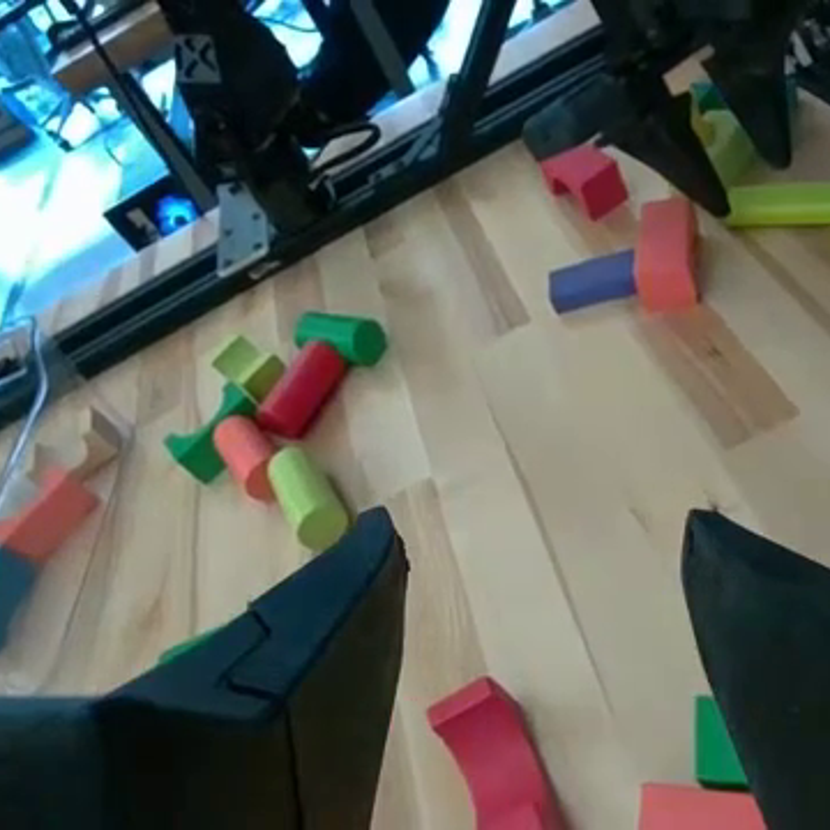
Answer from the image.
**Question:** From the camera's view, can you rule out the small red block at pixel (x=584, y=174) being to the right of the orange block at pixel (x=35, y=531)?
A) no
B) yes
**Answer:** A) no

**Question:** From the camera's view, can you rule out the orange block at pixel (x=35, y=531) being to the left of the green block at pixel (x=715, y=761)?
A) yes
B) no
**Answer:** B) no

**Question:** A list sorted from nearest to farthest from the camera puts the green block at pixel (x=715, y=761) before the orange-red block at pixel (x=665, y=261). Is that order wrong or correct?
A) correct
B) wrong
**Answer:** A) correct

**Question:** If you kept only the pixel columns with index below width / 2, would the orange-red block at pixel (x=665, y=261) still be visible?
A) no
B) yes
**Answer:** A) no

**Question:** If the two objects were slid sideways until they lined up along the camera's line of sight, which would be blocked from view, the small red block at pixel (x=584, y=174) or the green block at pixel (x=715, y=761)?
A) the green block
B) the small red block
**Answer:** B) the small red block

